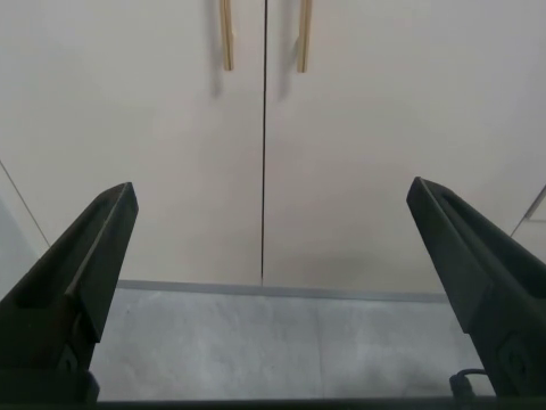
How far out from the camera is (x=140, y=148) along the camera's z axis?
0.48m

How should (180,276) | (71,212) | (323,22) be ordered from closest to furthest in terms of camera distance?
(323,22) → (71,212) → (180,276)

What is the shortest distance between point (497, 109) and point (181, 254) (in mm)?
493

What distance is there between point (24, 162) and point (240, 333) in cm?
48.8

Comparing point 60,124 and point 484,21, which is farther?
point 60,124

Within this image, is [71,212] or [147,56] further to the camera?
[71,212]

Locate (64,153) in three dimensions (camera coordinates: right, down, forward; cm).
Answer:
(-28.1, -7.0, 48.4)

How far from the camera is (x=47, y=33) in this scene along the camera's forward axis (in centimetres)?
38.0

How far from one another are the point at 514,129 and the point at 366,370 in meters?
0.48

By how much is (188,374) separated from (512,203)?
1.996 feet

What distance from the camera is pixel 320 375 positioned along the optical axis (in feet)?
2.28

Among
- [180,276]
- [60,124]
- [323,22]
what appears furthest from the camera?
[180,276]

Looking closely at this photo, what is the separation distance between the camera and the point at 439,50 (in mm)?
408

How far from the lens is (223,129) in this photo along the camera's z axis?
46.5cm

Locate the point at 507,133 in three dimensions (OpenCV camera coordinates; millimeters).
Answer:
(291, -88, 483)

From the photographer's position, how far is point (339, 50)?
0.40 metres

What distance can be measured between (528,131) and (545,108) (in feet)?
0.10

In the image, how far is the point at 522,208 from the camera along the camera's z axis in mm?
574

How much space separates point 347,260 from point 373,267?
0.05 metres

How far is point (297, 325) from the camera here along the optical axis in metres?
0.76

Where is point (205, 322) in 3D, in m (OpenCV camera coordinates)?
(-0.139, 0.240, 0.751)

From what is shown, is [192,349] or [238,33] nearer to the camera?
[238,33]

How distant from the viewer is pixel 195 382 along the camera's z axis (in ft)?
2.21
